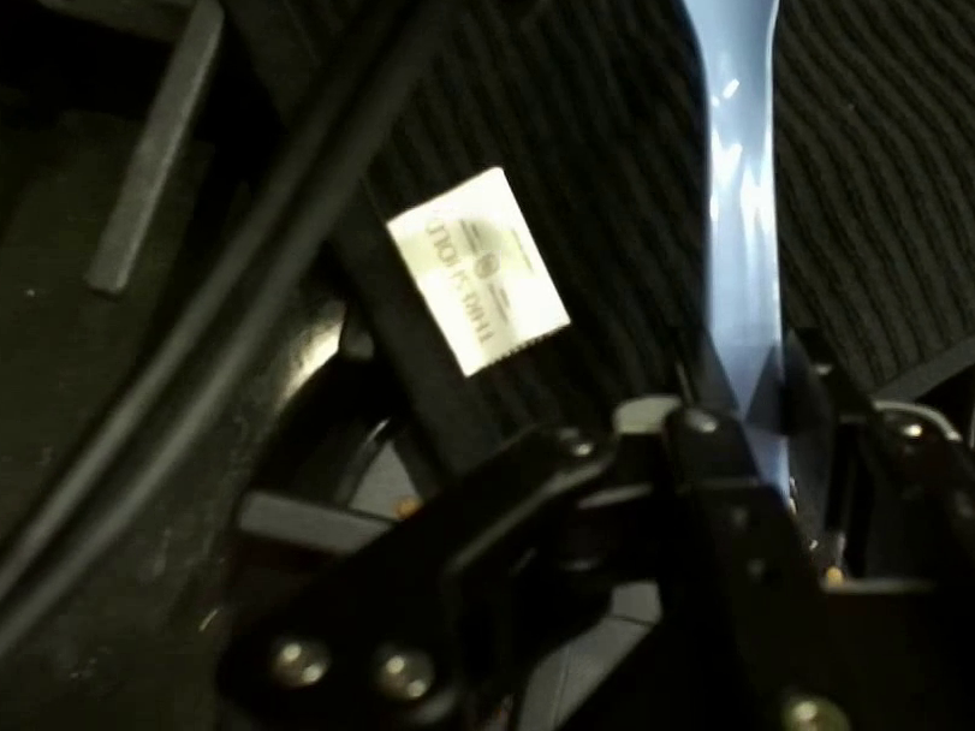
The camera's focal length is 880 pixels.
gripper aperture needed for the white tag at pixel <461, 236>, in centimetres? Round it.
Something like 3 cm.

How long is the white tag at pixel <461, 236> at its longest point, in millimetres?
Best guess, 39 mm.

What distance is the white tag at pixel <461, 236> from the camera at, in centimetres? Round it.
It's about 20 cm away.

